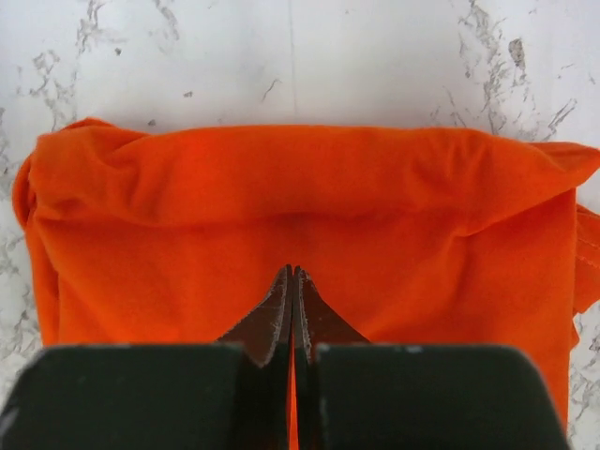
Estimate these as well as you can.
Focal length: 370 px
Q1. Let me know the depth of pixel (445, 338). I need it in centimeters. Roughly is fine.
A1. 16 cm

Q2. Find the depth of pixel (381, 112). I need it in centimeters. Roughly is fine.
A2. 18 cm

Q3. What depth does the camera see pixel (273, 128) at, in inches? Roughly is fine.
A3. 6 in

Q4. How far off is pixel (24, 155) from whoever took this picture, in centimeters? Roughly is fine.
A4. 18 cm

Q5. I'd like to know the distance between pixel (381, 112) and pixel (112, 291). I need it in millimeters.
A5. 151 mm

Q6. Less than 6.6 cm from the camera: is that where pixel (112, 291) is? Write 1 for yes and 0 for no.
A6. 0

